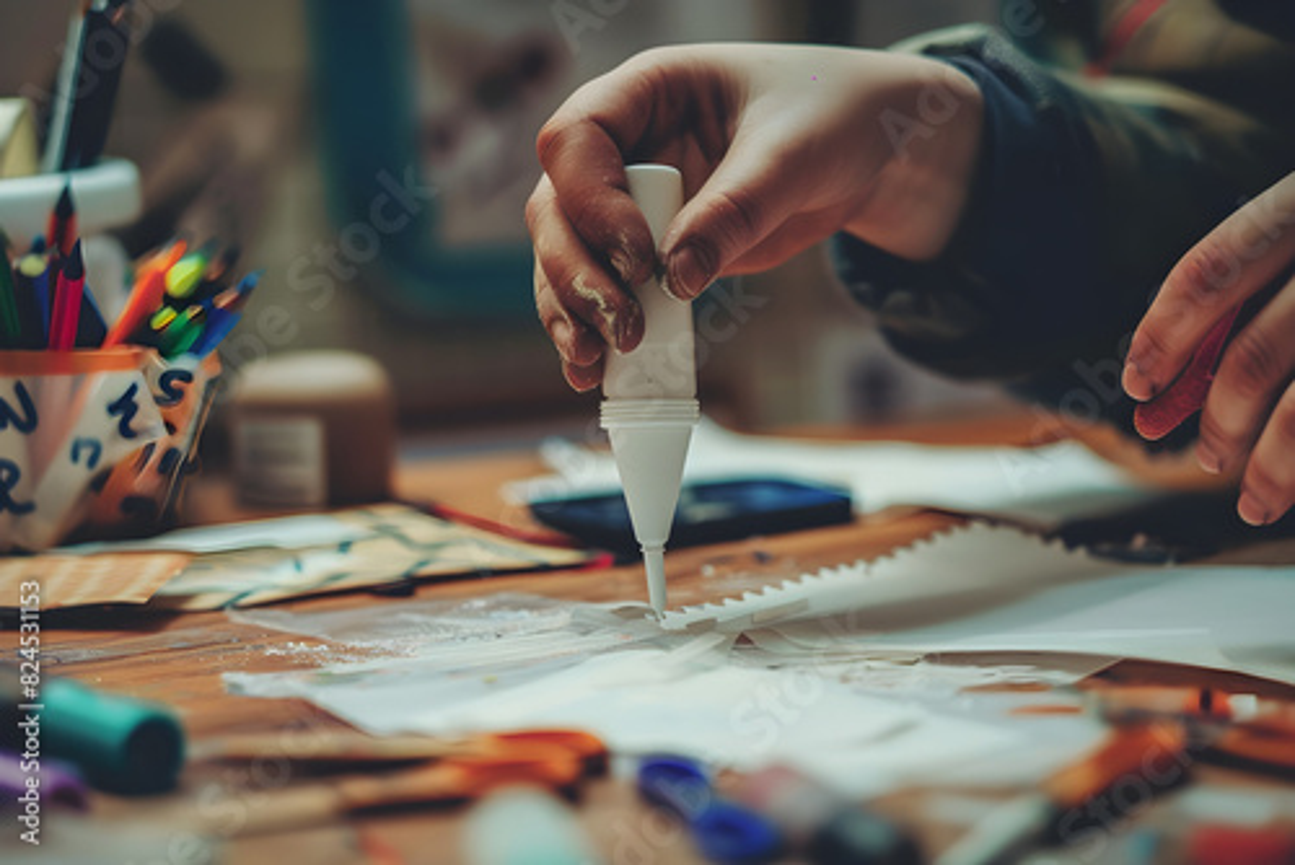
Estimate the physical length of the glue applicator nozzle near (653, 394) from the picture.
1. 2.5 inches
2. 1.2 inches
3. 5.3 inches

3

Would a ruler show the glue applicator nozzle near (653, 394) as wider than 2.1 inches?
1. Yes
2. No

2

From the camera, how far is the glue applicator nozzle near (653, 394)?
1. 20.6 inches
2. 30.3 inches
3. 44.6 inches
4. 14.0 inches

1

